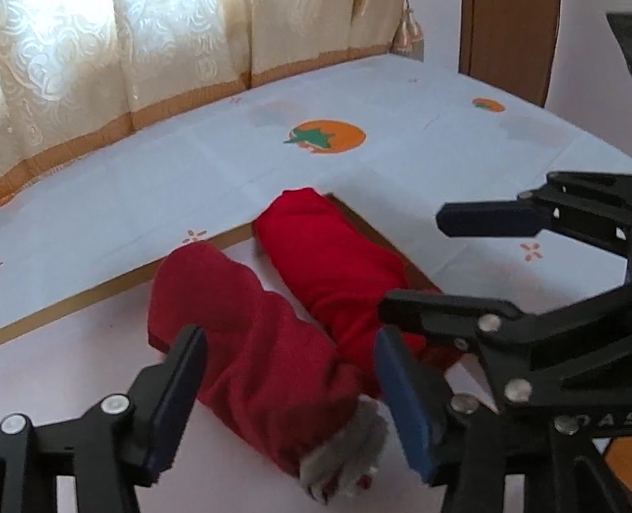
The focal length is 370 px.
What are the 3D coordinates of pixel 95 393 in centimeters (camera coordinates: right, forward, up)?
(-13.0, 17.8, -8.4)

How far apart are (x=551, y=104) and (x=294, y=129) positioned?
1.606m

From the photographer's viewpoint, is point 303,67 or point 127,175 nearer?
point 127,175

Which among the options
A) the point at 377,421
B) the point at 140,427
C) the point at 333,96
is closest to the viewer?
the point at 140,427

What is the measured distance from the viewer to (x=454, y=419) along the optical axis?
72 millimetres

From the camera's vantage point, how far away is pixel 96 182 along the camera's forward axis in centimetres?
34.4

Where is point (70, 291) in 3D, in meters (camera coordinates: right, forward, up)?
(-0.190, 0.237, -0.030)

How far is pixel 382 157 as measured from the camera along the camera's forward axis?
0.336 meters

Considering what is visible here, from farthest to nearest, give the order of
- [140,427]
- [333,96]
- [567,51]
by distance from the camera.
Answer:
[567,51]
[333,96]
[140,427]

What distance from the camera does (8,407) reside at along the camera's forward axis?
0.162m

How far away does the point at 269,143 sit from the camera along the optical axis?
36.9 centimetres

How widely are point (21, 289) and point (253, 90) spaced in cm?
40.8

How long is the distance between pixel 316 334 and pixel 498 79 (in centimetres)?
118.6

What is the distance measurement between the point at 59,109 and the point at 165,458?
0.440 metres

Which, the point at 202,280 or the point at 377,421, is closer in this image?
the point at 377,421

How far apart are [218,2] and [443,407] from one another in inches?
19.21

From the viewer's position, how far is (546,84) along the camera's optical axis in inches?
50.14

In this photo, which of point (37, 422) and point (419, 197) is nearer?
point (37, 422)

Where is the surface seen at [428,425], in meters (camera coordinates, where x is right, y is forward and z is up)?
(0.025, 0.071, -0.037)

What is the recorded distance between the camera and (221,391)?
0.149 metres

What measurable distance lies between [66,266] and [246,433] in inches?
8.78

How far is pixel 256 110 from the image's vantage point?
43.3 cm

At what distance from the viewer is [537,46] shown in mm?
1038
